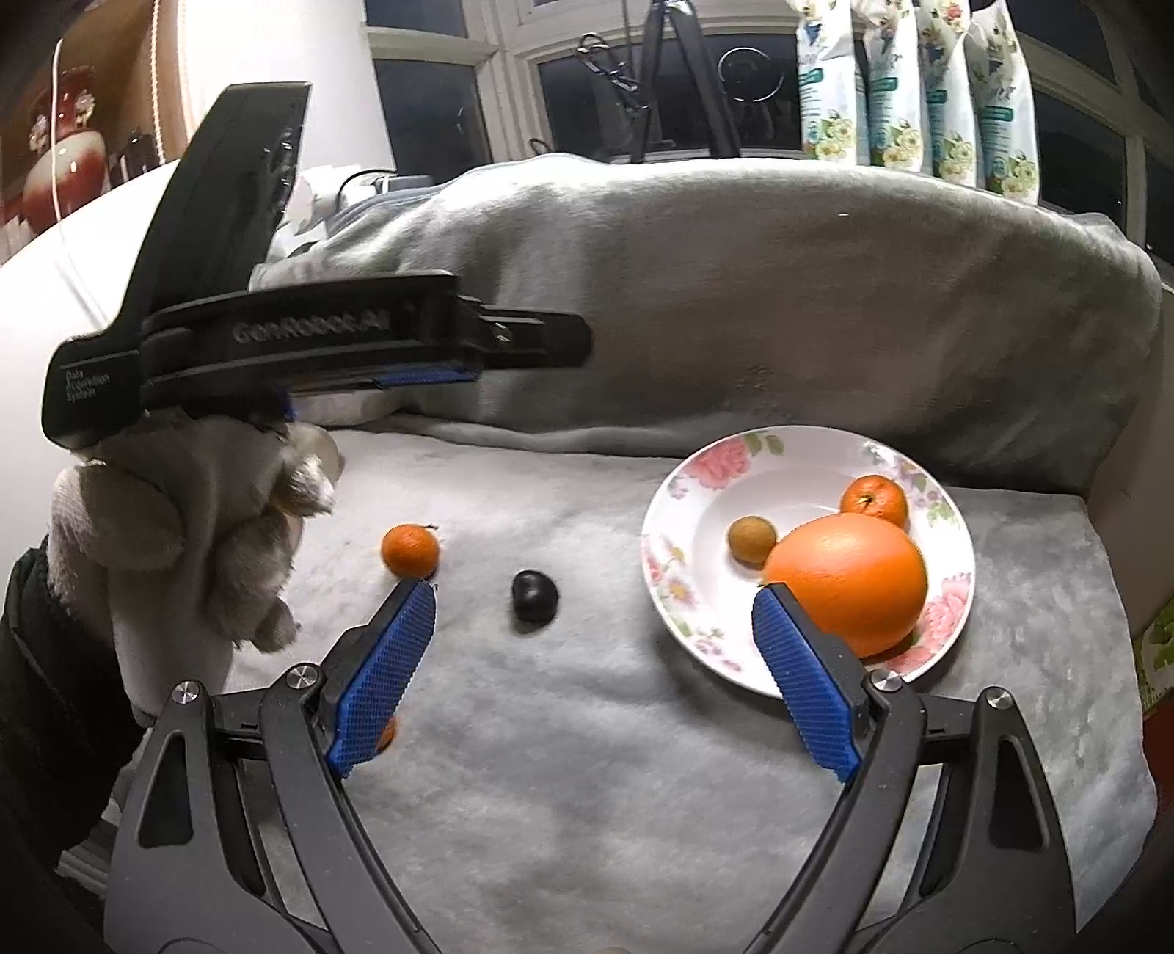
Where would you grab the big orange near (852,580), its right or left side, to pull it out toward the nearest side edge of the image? right
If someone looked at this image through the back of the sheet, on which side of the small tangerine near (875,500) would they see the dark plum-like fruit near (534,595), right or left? right
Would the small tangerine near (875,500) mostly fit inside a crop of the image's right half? yes
